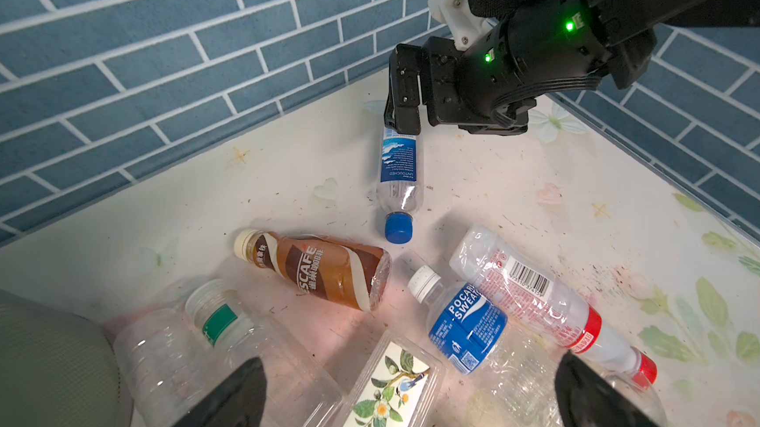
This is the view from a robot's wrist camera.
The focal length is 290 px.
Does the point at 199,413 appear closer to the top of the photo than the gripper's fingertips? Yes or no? No
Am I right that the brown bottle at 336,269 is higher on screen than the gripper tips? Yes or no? Yes
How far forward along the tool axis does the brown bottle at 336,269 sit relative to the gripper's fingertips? About 15.7 cm
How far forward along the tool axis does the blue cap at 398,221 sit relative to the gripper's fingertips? About 22.1 cm
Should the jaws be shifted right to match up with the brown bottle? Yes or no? No
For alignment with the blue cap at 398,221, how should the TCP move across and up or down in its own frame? 0.9 cm to the left, then 8.2 cm down
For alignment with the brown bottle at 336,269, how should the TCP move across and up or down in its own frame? 6.4 cm to the left, then 9.1 cm down
